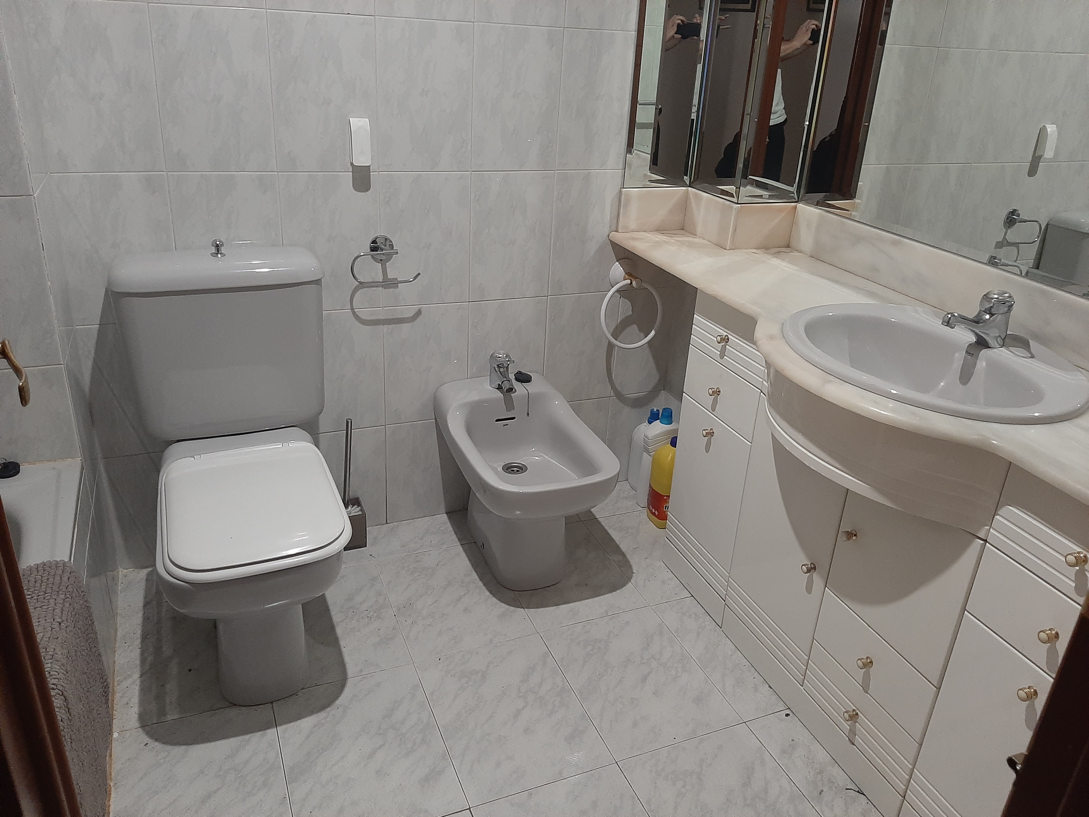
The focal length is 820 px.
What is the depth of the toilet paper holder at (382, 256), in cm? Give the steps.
Edges: (372, 237), (412, 282)
Physical size parallel to the image plane ~ 14.4 cm
Size in the image = sqrt((412 - 372)**2 + (282 - 237)**2) = 60 px
Depth = focal length * physical size / size in the image = 820 * 14.4 / 60 = 196.8 cm
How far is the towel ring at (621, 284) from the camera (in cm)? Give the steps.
Edges: (627, 260), (627, 349)
Physical size parallel to the image plane ~ 24.9 cm
Size in the image = 349 - 260 = 89 px
Depth = focal length * physical size / size in the image = 820 * 24.9 / 89 = 229.4 cm
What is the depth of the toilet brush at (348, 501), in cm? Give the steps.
Edges: (350, 418), (355, 549)
Physical size parallel to the image plane ~ 34.3 cm
Size in the image = sqrt((355 - 350)**2 + (549 - 418)**2) = 131 px
Depth = focal length * physical size / size in the image = 820 * 34.3 / 131 = 214.7 cm
